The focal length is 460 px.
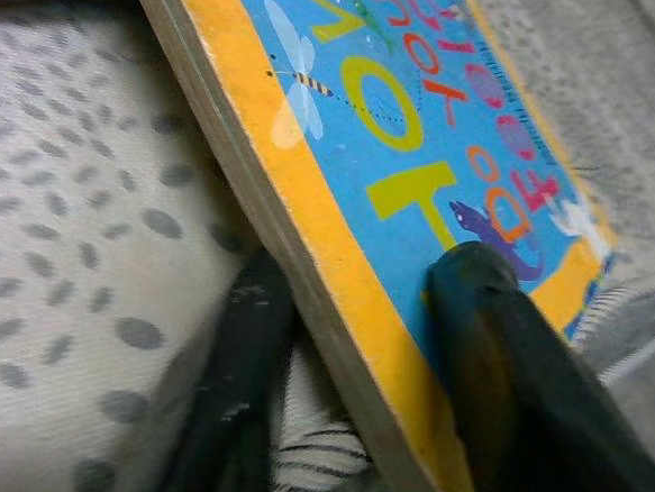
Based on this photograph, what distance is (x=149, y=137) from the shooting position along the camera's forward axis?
0.111m

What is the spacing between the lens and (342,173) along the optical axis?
4.01 inches

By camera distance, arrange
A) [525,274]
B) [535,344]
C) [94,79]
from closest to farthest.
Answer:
[535,344], [94,79], [525,274]

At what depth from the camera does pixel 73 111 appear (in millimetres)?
101

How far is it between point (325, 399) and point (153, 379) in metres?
0.034

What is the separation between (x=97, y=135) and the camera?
0.103m

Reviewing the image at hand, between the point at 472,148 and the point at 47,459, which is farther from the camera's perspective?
the point at 472,148

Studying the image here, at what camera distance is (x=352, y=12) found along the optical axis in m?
0.136

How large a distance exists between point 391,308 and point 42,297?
0.065 metres

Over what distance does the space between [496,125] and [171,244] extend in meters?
0.124

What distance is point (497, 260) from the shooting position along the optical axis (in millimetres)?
94

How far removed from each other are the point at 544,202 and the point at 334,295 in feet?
0.379

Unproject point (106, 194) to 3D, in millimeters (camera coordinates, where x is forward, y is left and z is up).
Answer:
(100, 48, 11)

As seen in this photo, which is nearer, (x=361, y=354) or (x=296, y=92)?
(x=361, y=354)

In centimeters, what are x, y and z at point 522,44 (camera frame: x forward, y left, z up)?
(23.7, -10.2, 10.5)

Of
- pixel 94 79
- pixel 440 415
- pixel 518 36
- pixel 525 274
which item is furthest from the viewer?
pixel 518 36

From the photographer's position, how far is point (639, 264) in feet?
0.633

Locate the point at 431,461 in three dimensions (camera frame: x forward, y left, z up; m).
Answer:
(0.078, -0.018, -0.037)

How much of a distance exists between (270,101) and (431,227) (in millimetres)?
49

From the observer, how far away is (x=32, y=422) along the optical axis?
0.245 ft

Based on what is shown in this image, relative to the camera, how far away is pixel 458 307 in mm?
81

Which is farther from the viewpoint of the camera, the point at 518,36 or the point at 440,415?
the point at 518,36
